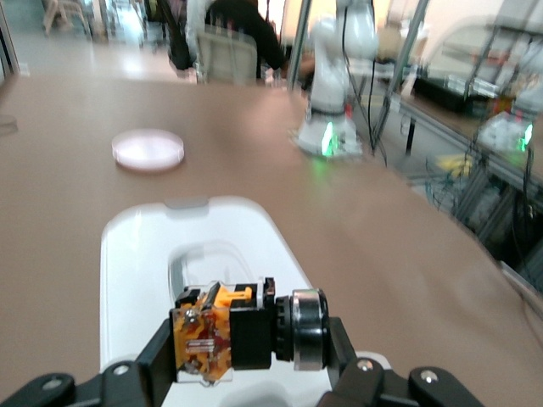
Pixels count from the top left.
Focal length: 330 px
Of the switch at (229, 331) and the spot at (108, 238), the lower depth value goes to the switch at (229, 331).
Between the spot at (428, 328) and the spot at (324, 192), the more distant from the lens is the spot at (324, 192).
The z-distance from the camera to the spot at (19, 87) is 118.2cm.
The distance from the camera to the spot at (456, 262) comes out to 75.4cm.
For the spot at (408, 259) versus the spot at (177, 318), closer to the camera is the spot at (177, 318).
